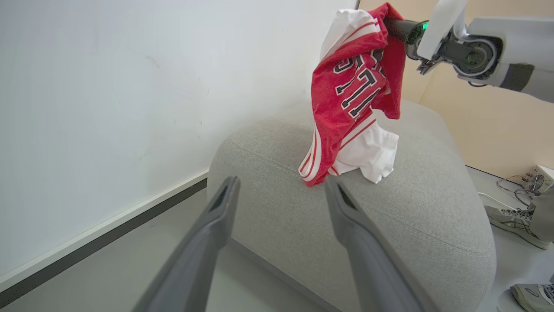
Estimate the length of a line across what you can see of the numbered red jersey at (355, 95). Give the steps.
Actual size ≈ 13.9 cm
Edges: (310, 89), (400, 102)
Size in the image = sqrt((400 - 310)^2 + (102 - 89)^2) = 91 px
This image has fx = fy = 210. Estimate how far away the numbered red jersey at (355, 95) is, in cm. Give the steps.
Distance from the camera = focal length * actual size / size in the image = 210 * 13.9 / 91 = 32.1 cm
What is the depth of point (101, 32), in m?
0.365
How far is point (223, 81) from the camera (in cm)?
67.1
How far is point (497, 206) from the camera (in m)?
1.020
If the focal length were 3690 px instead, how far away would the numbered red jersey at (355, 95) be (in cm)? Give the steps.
Distance from the camera = focal length * actual size / size in the image = 3690 * 13.9 / 91 = 563.6 cm
